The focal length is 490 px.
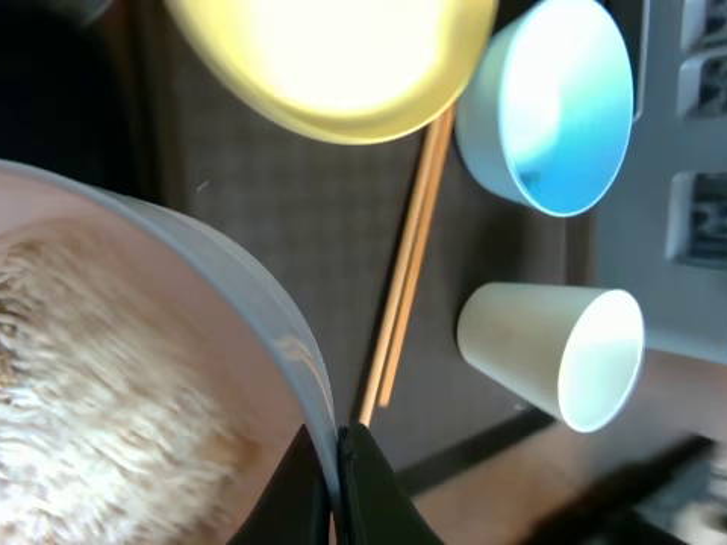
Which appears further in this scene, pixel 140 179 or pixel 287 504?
pixel 140 179

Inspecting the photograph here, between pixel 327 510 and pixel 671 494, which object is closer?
pixel 327 510

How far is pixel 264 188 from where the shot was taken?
235mm

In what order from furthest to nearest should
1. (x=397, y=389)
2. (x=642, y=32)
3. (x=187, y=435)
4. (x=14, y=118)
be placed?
(x=642, y=32), (x=397, y=389), (x=14, y=118), (x=187, y=435)

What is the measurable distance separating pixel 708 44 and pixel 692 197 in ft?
0.305

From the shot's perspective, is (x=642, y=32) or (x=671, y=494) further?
(x=671, y=494)

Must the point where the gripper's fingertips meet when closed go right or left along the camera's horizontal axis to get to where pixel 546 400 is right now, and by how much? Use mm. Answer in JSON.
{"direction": "right", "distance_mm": 103}

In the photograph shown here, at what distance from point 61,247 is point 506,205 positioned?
28.4 cm

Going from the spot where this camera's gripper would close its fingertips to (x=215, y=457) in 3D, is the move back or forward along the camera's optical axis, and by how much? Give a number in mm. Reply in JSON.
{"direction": "forward", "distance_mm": 28}

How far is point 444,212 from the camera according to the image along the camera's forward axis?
306mm

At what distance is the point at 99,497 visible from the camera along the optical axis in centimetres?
11.8

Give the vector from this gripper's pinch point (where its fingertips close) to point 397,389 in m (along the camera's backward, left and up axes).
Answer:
(-0.211, -0.029, -0.038)

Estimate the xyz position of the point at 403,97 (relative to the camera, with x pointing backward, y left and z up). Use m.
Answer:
(-0.265, -0.021, 0.093)

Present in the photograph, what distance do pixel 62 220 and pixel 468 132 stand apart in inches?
8.97

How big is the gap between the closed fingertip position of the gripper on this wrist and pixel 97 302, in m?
0.064

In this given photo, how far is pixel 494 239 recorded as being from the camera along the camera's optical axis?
13.17 inches

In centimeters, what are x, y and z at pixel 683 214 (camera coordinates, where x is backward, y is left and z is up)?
(-34.1, -21.2, 3.9)

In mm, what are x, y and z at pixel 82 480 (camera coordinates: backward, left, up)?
(-117, 70, -52)

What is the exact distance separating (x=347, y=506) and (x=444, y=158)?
259 mm

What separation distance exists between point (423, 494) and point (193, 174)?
0.836 feet

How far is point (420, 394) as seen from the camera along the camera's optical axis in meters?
0.318

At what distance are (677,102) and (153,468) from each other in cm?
36.7

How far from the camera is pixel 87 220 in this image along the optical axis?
0.106 m

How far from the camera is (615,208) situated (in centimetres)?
37.1

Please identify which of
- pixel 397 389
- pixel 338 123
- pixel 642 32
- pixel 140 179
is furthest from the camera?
pixel 642 32

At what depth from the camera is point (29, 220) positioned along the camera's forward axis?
0.336ft

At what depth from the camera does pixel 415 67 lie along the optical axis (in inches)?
10.64
